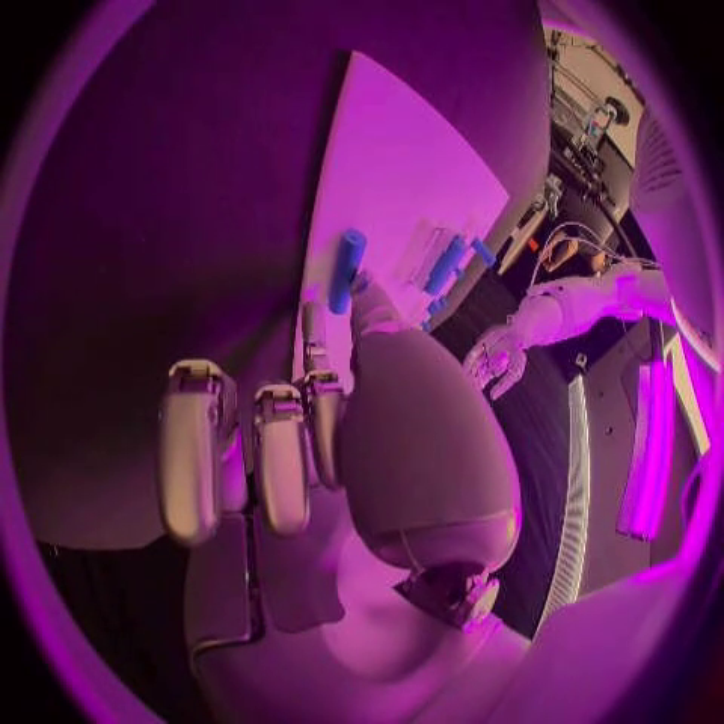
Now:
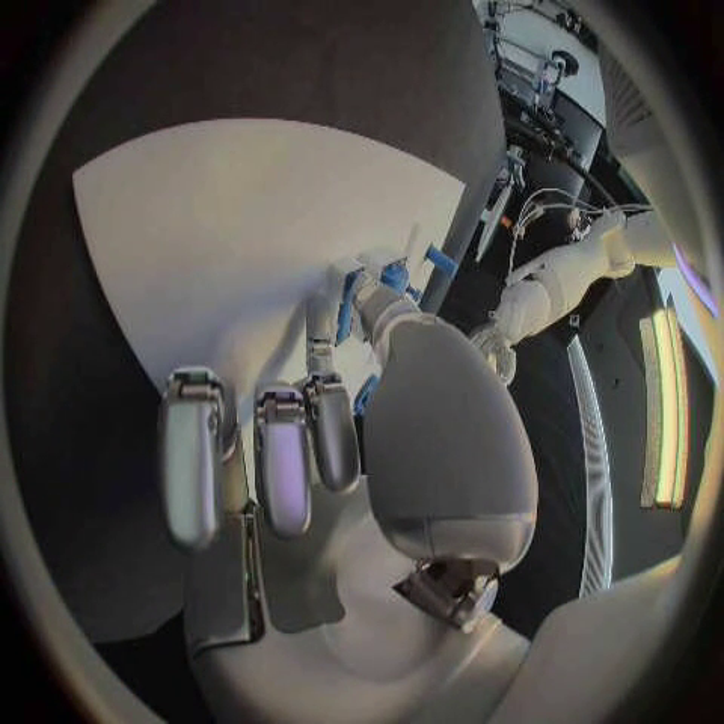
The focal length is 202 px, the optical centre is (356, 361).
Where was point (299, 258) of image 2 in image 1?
[413, 196]
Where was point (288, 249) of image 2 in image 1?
[412, 186]
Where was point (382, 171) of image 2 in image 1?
[468, 162]
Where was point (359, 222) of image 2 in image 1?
[447, 191]
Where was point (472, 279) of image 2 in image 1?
[491, 290]
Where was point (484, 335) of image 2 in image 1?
[499, 334]
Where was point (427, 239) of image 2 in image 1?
[476, 227]
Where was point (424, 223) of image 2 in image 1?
[477, 214]
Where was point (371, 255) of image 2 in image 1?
[445, 220]
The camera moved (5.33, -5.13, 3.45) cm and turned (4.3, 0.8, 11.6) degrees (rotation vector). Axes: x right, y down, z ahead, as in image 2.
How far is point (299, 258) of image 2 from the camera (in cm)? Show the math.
In image 1: (413, 196)
Lens distortion: too large to triangulate
Estimated depth ~ 10.5 cm
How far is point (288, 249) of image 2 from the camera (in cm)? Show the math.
In image 1: (412, 186)
Lens distortion: too large to triangulate
Estimated depth ~ 9.6 cm
